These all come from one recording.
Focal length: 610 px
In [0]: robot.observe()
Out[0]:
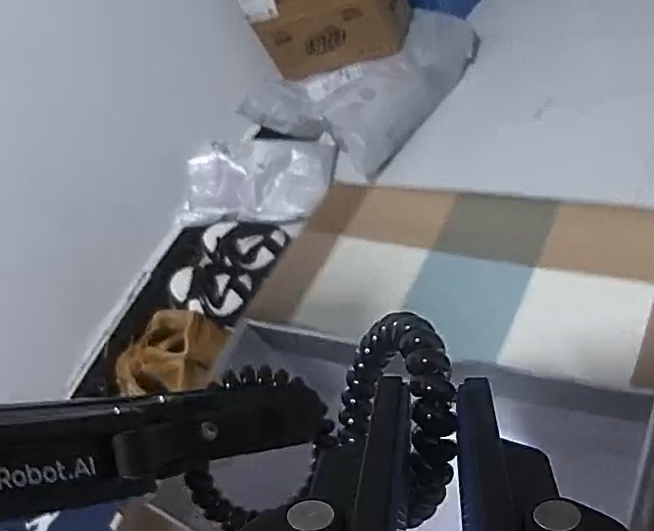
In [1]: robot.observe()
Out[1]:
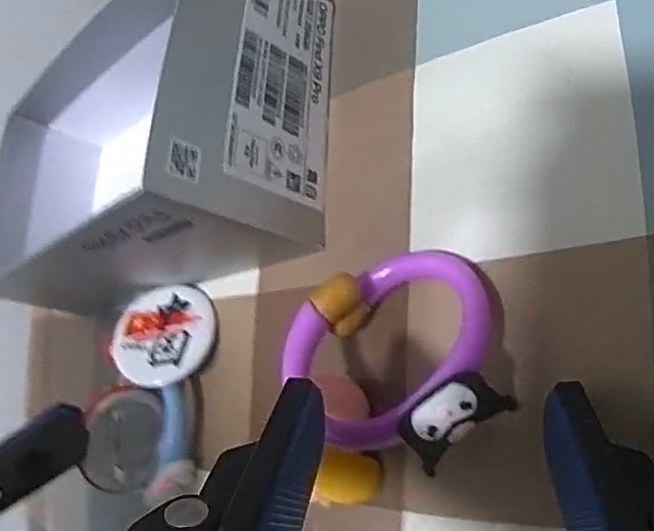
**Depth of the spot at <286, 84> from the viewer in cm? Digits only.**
18.3

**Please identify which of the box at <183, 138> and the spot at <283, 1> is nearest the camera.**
box at <183, 138>

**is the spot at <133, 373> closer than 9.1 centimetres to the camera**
No

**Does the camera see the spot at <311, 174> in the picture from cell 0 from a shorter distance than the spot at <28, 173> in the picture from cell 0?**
No

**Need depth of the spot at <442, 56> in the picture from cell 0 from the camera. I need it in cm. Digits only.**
110.1

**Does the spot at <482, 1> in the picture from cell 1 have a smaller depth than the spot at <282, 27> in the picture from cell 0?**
Yes

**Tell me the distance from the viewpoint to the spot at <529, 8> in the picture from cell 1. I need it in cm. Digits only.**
14.6

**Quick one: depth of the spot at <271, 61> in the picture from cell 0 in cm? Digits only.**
116.7

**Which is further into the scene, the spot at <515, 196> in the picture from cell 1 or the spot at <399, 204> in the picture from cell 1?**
spot at <399, 204> in the picture from cell 1

